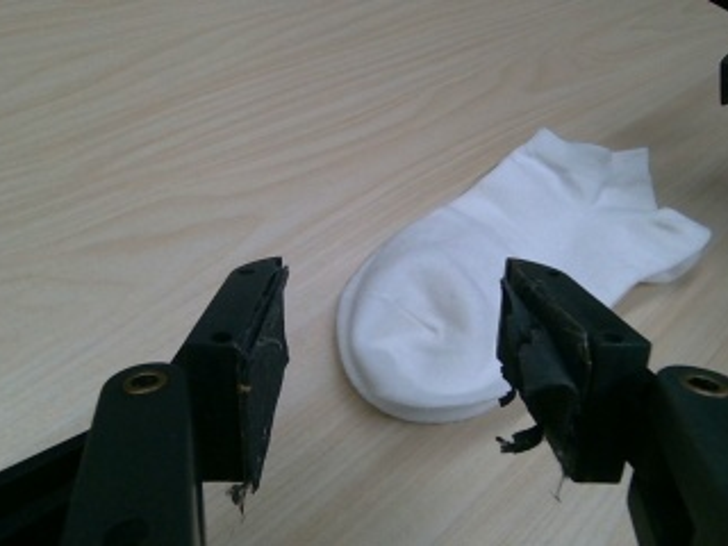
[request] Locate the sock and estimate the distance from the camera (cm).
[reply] [451, 287], 18.1 cm
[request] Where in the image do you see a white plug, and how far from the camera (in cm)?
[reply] I can't answer that: there isn't a white plug in the photo.
